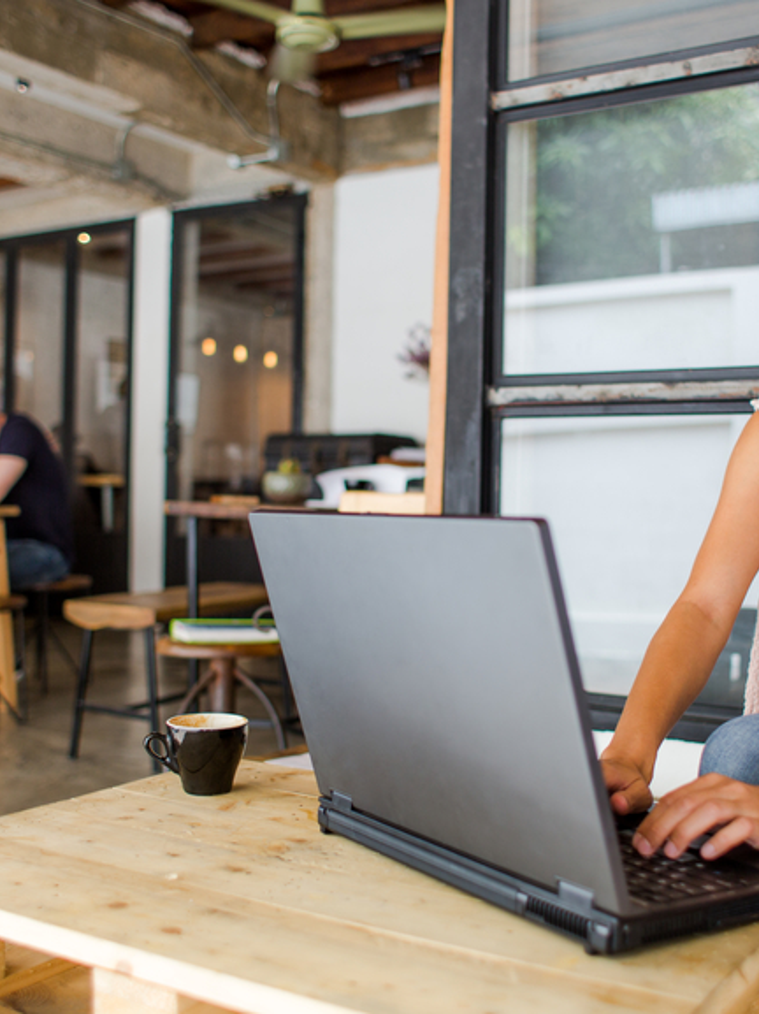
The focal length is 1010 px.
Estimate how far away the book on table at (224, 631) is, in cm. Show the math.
Endpoints: (169, 631), (277, 631)
True span ≈ 34.3 cm
Apparent span = 277 - 169 = 108 px
Depth = focal length · true span / apparent span = 1010 · 34.3 / 108 = 320.8 cm
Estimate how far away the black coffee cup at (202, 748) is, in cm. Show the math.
Endpoints: (143, 742), (246, 742)
True span ≈ 11.4 cm
Apparent span = 246 - 143 = 103 px
Depth = focal length · true span / apparent span = 1010 · 11.4 / 103 = 111.8 cm
